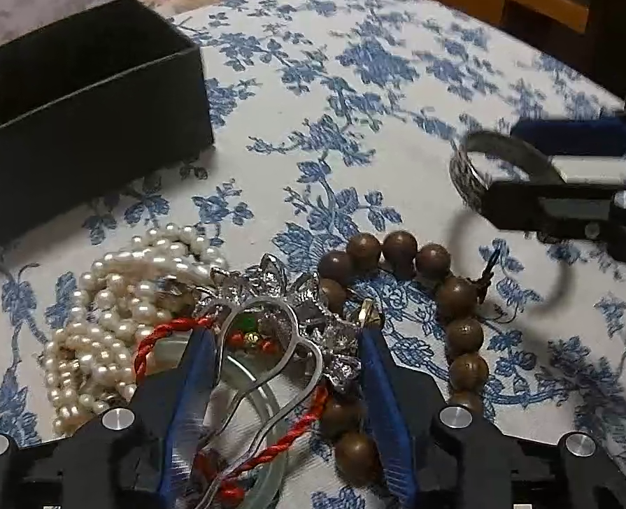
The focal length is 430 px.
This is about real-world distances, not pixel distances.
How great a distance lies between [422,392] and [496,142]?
0.401 ft

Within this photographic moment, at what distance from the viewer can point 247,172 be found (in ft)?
0.665

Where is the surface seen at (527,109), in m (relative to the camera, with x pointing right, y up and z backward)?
(0.144, 0.094, -0.249)

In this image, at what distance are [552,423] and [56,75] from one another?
0.331 metres

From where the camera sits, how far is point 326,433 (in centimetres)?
12.6

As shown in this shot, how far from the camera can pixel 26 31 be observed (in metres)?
1.456

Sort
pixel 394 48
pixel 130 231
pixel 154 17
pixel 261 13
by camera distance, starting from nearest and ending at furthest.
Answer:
pixel 130 231
pixel 154 17
pixel 394 48
pixel 261 13

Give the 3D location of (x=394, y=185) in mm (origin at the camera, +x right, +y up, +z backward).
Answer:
(39, 32, -199)

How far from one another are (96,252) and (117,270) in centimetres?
3.8

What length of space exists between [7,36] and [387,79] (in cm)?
203.0

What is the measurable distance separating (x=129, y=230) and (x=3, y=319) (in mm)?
70

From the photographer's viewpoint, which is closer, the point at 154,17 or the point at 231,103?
the point at 154,17

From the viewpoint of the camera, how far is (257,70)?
0.266m

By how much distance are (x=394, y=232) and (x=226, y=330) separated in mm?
75

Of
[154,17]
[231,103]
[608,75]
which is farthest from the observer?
[608,75]

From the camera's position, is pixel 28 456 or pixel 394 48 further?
pixel 394 48

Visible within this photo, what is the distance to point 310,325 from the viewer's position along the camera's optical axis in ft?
0.432

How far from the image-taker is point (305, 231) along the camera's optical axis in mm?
180

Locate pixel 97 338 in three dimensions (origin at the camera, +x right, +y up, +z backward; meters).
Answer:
(-0.068, -0.027, -0.123)

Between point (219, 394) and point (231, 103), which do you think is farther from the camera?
point (231, 103)

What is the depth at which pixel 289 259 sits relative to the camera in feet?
0.561

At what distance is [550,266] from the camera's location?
0.558 ft

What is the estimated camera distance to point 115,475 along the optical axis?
6.3cm
